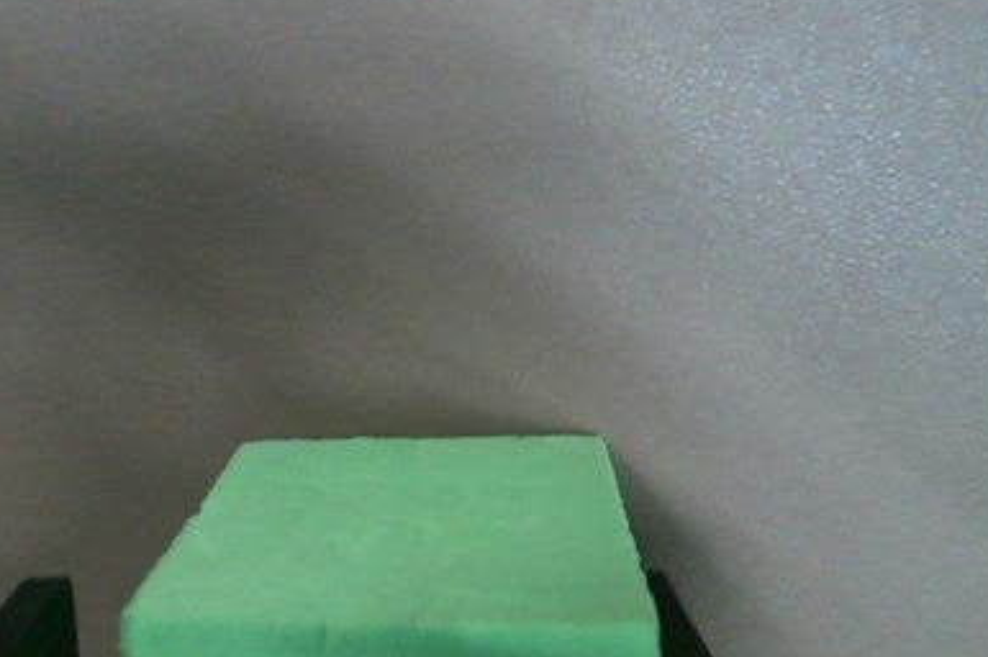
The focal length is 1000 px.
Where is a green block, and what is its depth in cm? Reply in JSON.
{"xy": [393, 640], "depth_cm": 10.1}
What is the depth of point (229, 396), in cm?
16.0
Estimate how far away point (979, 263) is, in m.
0.146
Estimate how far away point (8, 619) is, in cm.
13.5
